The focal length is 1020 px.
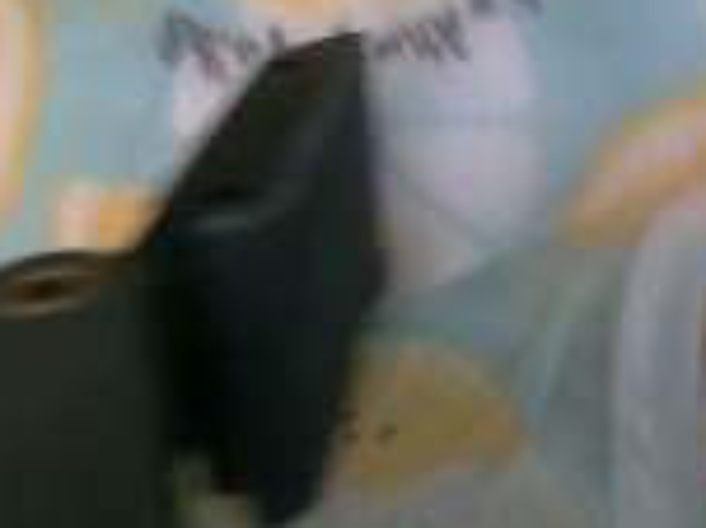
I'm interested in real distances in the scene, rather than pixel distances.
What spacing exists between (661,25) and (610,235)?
0.087 ft

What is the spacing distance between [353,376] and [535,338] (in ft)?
0.064

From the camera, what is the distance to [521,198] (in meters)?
0.109

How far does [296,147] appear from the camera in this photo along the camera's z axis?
0.267 feet

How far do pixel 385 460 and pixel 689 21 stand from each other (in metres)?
0.059

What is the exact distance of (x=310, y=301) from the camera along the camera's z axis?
8.0 centimetres

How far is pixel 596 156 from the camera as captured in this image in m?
0.109

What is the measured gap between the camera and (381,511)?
3.99 inches

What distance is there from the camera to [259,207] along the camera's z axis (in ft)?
0.245

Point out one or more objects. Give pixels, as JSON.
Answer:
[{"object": "cloth", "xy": [661, 329]}]

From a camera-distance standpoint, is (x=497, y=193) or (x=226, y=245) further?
(x=497, y=193)

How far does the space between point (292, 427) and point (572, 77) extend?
0.176 feet

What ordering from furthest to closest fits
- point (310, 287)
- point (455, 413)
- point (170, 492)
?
point (455, 413) > point (310, 287) > point (170, 492)

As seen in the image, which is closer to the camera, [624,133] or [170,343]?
[170,343]

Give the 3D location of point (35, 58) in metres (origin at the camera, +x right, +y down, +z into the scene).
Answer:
(-0.033, -0.022, 0.117)

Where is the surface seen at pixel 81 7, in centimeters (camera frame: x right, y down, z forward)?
(-2.9, -2.8, 11.7)

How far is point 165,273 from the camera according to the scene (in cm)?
7.6

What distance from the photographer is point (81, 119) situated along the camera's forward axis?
115 millimetres
